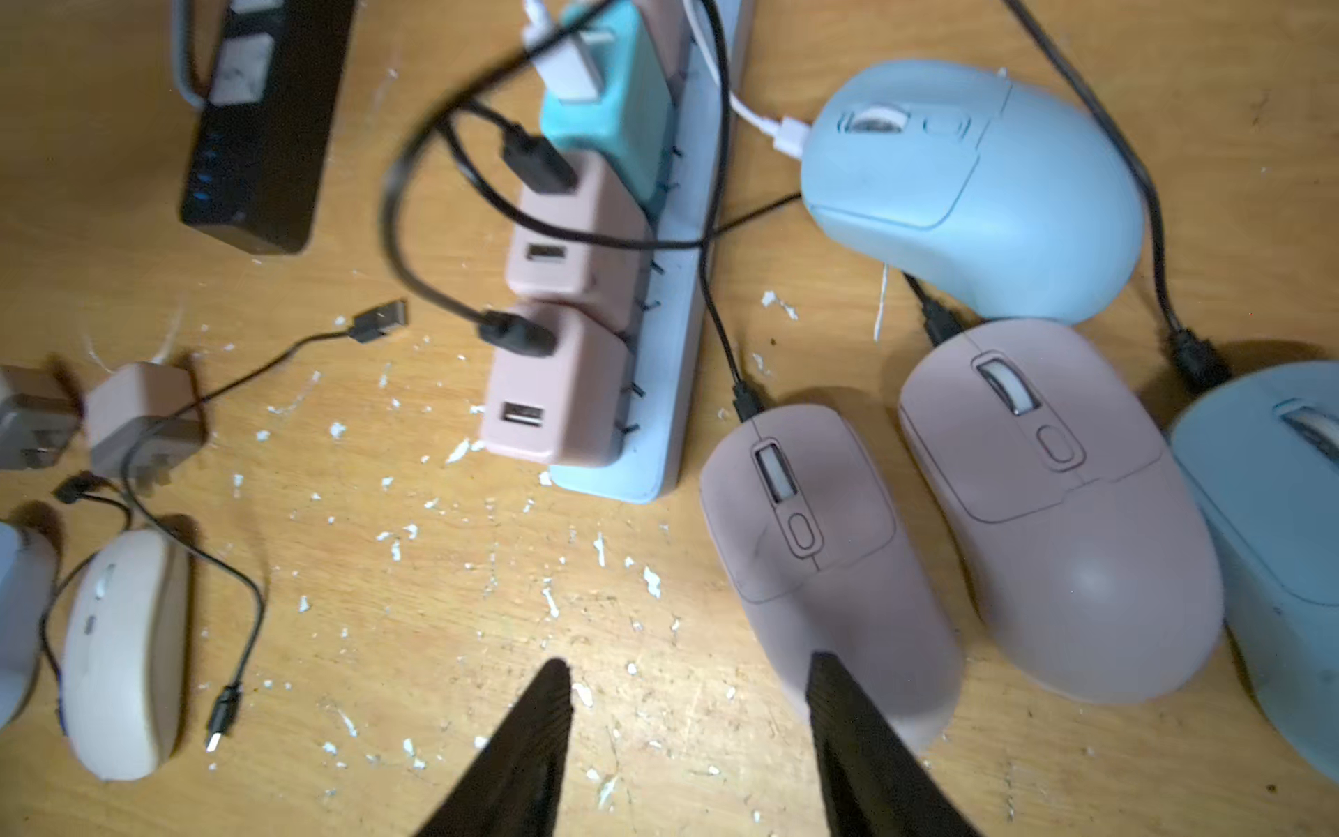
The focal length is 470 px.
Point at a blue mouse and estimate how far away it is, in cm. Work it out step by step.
Pixel: (964, 178)
Endpoints: (825, 106), (1134, 266)
Size in the image = sqrt((1134 - 825)^2 + (266 - 106)^2) = 348 px
Actual size ≈ 10.5 cm
Depth = focal length * actual size / size in the image = 470 * 10.5 / 348 = 14.2 cm
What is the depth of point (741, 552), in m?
0.14
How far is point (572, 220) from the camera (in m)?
0.13
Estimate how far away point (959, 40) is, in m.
0.18
